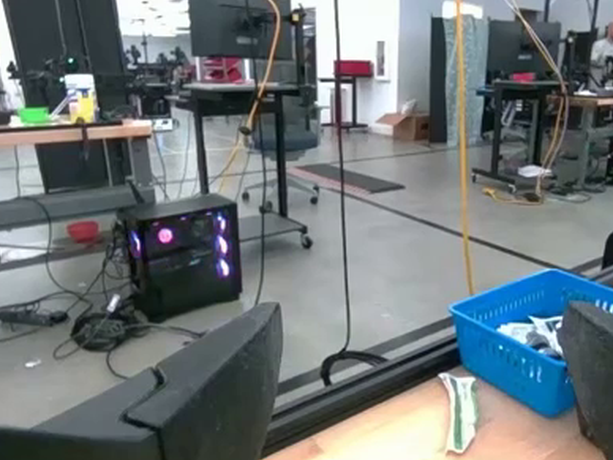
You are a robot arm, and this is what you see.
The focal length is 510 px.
The image puts pixel (585, 57) at a depth of 3.1 m.
The image puts pixel (204, 256) at a depth of 2.0 m.
The image puts pixel (552, 147) at a depth of 3.2 m.
